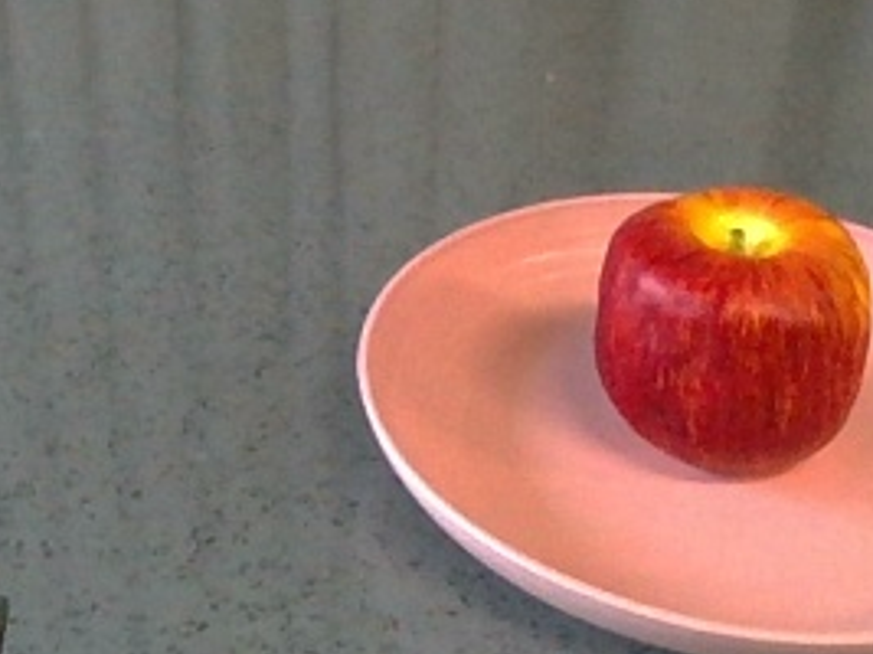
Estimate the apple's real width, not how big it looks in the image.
6.5cm
